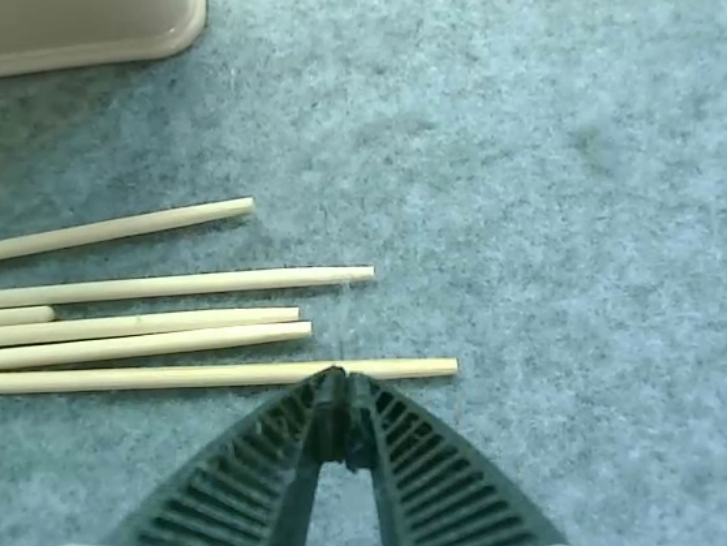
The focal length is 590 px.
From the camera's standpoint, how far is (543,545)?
0.078 m

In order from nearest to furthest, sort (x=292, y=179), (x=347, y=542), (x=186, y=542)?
(x=186, y=542) → (x=347, y=542) → (x=292, y=179)

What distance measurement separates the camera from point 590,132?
189mm

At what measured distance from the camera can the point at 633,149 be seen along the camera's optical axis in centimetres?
18.6

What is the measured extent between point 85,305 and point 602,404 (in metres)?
0.150

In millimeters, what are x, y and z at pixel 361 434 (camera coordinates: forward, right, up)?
(110, 0, -30)

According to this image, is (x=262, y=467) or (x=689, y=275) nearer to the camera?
(x=262, y=467)

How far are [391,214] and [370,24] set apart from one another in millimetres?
79

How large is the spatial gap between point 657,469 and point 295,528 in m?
0.104

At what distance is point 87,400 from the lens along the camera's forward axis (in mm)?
167

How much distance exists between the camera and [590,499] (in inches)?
5.80

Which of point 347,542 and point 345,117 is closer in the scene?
point 347,542

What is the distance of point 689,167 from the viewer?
0.182 meters

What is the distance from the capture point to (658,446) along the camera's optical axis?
151 millimetres

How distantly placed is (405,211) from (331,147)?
3.4 centimetres

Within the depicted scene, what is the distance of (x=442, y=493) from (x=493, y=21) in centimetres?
17.7

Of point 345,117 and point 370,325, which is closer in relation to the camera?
point 370,325

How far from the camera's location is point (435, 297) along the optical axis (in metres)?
0.171

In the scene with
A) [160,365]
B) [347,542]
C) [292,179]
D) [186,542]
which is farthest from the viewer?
[292,179]

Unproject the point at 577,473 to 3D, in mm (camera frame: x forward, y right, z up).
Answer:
(150, 55, -52)

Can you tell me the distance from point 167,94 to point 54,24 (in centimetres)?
4.2

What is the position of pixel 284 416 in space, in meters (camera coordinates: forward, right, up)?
(0.109, -0.014, -0.026)

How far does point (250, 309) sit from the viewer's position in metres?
0.174
